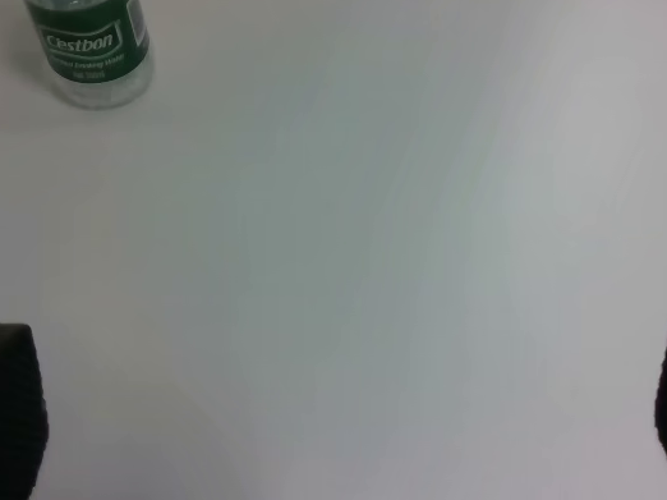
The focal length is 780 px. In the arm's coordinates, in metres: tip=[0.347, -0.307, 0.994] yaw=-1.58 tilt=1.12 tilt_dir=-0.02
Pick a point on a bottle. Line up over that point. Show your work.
Bottle: at (82, 14)
Going straight down, the gripper lands: below the image
Gap right in the image ≈ -0.115 m
Gap up in the image ≈ 0.263 m
Image right, in the arm's axes = (cos(yaw), sin(yaw)) = (cos(-1.58), sin(-1.58)) = (-0.009, -1.000)
Image up, in the arm's axes = (-sin(yaw), cos(yaw)) = (1.000, -0.009)
Move = gap right × image right + gap up × image up = -0.115 × (-0.009, -1.000) + 0.263 × (1.000, -0.009) = (0.264, 0.113) m
Target = tip + move = (0.347, -0.307) + (0.264, 0.113) = (0.611, -0.194) m
Length of the move = √(0.264² + 0.113²) = 0.287 m
Lined up to begin with (within 0.02 m)? 0.287 ≥ 0.02, so no
